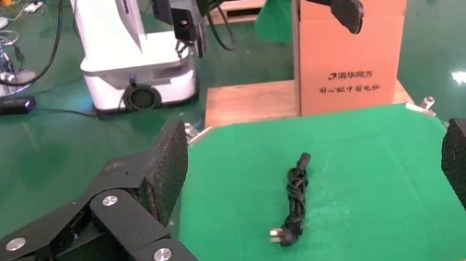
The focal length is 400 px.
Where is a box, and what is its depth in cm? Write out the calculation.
Location: (344, 62)
Endpoints: (295, 37), (401, 37)
Apparent size = 401 - 295 = 106 px
Actual size ~ 38.8 cm
Depth = focal length * actual size / apparent size = 400 * 38.8 / 106 = 146.4 cm
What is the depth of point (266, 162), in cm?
81.7
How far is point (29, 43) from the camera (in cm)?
281.4
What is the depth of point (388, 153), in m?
0.826
